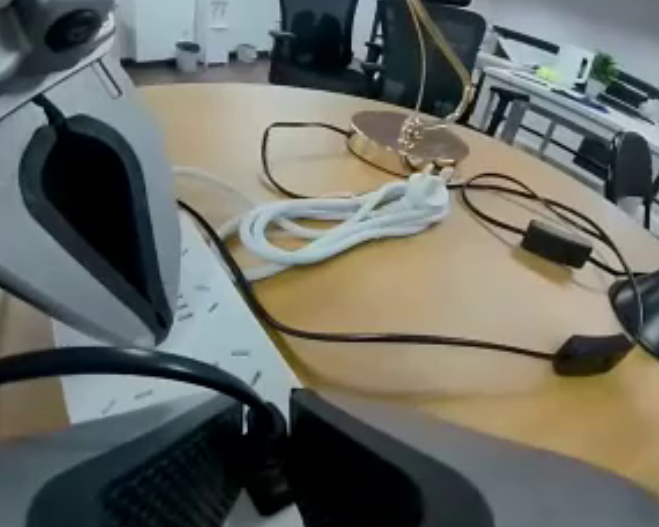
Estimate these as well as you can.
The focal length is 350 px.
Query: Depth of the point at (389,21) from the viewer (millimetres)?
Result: 1394 mm, roughly.
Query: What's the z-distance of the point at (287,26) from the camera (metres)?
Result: Roughly 1.56 m from the viewpoint.
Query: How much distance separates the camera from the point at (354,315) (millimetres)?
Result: Around 213 mm.
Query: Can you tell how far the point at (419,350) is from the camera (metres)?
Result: 0.20 m from the camera.
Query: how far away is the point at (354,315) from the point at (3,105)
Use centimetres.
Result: 20 cm or so.
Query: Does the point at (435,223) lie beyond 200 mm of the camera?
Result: yes
